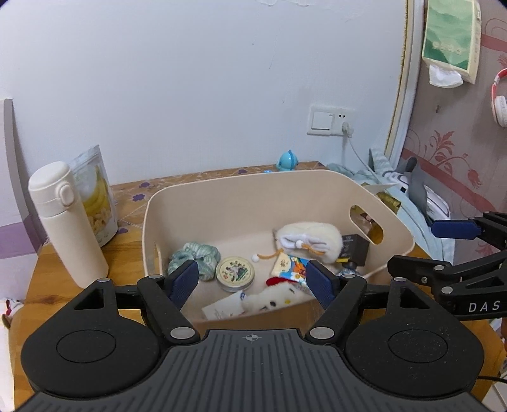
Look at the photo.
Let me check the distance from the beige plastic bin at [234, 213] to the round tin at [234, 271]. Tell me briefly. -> 0.088 meters
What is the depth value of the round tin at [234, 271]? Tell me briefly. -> Maybe 0.308 meters.
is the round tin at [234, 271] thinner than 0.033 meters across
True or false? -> False.
